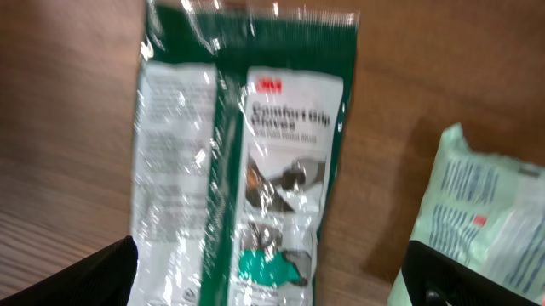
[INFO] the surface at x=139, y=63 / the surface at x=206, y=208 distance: 4.4 inches
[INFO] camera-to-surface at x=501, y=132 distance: 7.1 inches
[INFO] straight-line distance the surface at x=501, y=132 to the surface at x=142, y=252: 10.2 inches
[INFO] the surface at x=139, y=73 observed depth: 7.4 inches
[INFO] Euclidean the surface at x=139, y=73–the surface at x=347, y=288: 8.2 inches
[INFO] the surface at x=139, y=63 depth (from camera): 7.4 inches
